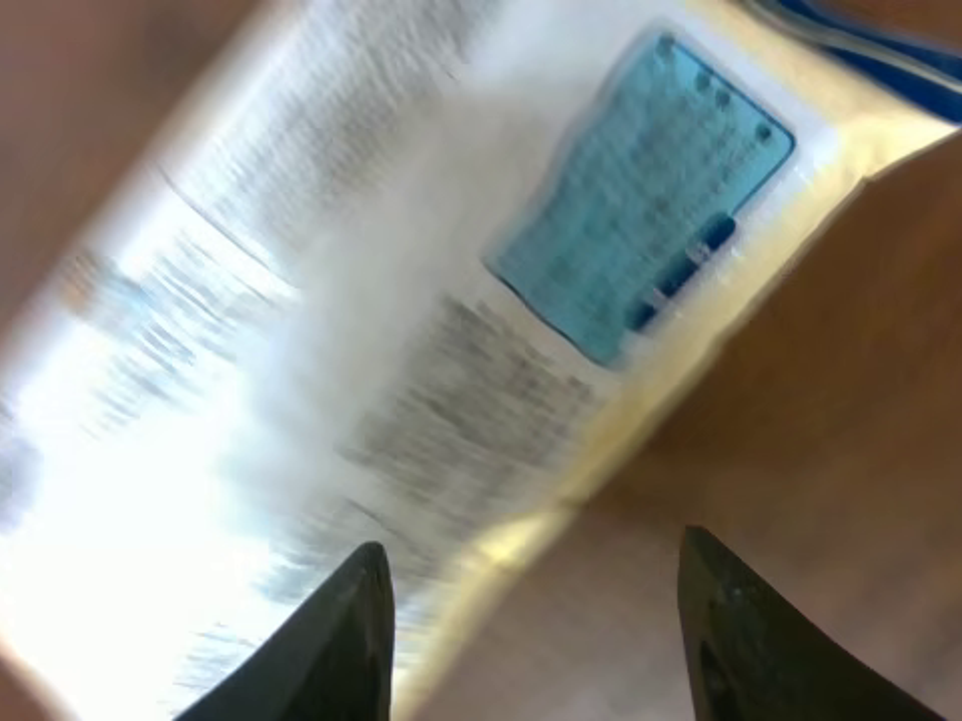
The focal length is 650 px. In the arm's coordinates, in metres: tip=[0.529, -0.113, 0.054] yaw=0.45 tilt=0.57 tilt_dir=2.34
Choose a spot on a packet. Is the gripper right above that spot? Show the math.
Packet: pixel (465, 211)
Going straight down, the gripper lands at: (572, 531)
Gap right in the image ≈ -0.026 m
Gap up in the image ≈ 0.079 m
Image right, in the arm's axes = (cos(yaw), sin(yaw)) = (cos(0.45), sin(0.45)) = (0.900, 0.435)
Image up, in the arm's axes = (-sin(yaw), cos(yaw)) = (-0.435, 0.900)
Move = gap right × image right + gap up × image up = -0.026 × (0.900, 0.435) + 0.079 × (-0.435, 0.900) = (-0.058, 0.060) m
Target = tip + move = (0.529, -0.113) + (-0.058, 0.060) = (0.471, -0.053) m
Distance to move = √((-0.058)² + 0.060²) = 0.083 m
Lined up (within 0.02 m)? 0.083 ≥ 0.02, so no
